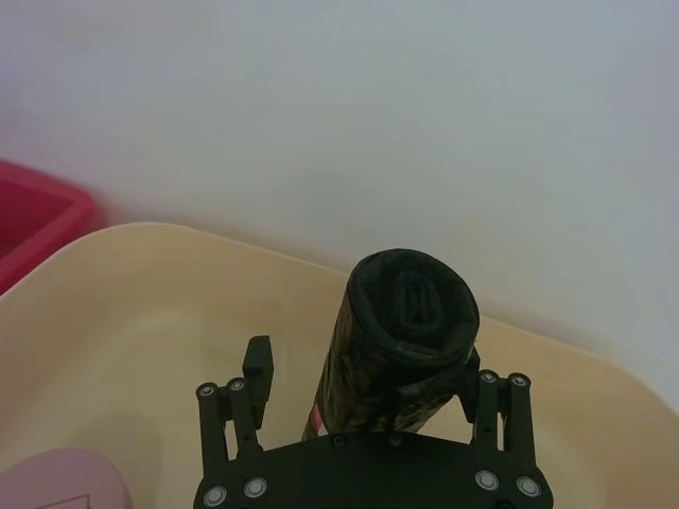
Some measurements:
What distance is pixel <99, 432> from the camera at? About 22.7cm.
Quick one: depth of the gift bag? Can't see any gift bag.
